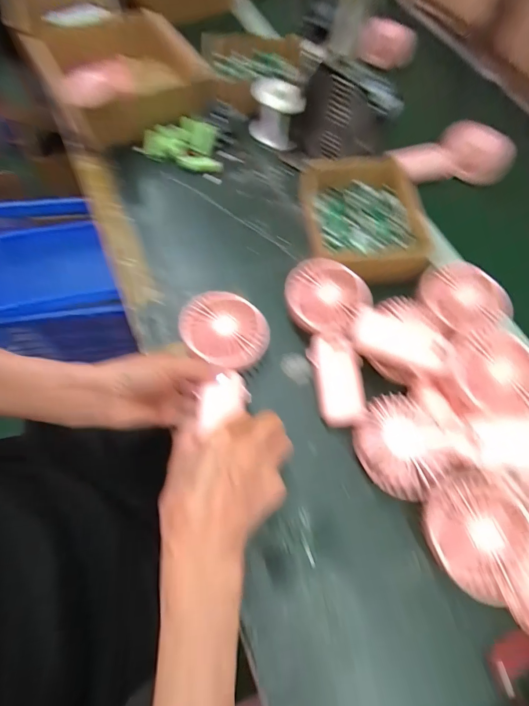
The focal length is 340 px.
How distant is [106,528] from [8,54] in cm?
150.3

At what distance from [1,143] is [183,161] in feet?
3.87

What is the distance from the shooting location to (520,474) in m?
0.31

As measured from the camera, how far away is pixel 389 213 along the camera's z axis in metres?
0.47

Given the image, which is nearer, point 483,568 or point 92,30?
point 483,568

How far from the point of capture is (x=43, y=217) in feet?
3.18

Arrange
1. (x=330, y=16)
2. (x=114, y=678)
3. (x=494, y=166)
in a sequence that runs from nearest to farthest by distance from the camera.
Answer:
1. (x=114, y=678)
2. (x=330, y=16)
3. (x=494, y=166)

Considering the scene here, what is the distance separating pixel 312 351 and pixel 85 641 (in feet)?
1.30

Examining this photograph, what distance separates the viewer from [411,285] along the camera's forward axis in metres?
0.42

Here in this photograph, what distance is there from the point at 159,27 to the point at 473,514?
842 mm

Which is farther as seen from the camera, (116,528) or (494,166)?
(494,166)

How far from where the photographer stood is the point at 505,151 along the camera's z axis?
533mm

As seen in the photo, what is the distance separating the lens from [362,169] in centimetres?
47.8

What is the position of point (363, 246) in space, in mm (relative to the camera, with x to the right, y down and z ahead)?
(127, -136, 436)

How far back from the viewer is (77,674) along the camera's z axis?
34.9 cm

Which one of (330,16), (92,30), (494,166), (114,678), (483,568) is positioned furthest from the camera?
(92,30)

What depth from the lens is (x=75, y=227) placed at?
955 mm

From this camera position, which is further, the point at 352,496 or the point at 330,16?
the point at 330,16

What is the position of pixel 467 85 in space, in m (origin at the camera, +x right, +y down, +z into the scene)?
(0.379, -0.500, 0.634)

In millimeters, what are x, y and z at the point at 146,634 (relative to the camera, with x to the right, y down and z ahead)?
(-133, 316, 381)

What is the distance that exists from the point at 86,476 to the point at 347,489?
302mm

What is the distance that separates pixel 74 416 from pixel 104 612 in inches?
9.60

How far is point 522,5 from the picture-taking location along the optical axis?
67.4cm
